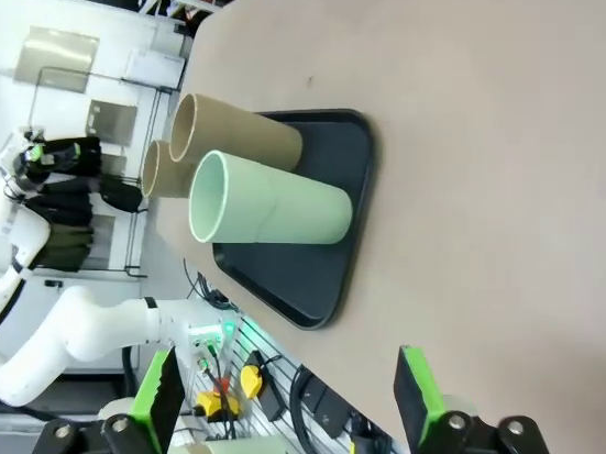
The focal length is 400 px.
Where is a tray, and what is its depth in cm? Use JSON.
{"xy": [348, 190], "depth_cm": 44.1}
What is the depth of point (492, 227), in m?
0.294
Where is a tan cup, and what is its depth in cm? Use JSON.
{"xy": [238, 135], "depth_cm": 46.0}
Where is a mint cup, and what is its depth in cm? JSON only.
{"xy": [271, 213], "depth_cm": 36.7}
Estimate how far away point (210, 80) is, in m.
0.823
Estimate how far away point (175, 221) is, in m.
0.929
